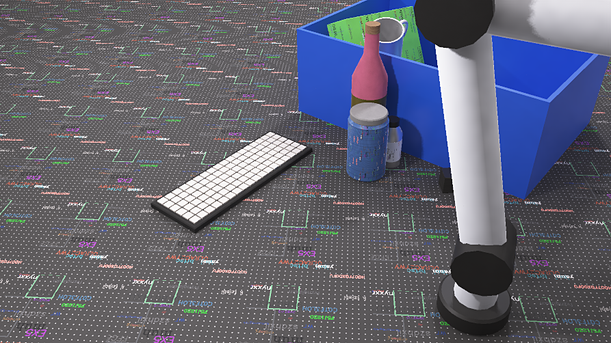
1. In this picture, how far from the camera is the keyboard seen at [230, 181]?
Roughly 1164 mm from the viewpoint.
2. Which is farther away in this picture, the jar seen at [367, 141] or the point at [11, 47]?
the point at [11, 47]
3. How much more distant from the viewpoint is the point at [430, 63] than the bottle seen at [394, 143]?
The point at [430, 63] is 395 mm farther back.
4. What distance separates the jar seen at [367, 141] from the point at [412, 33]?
I get 489 mm.
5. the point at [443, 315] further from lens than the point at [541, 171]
No.
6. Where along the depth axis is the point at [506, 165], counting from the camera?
Looks like 1116 mm.
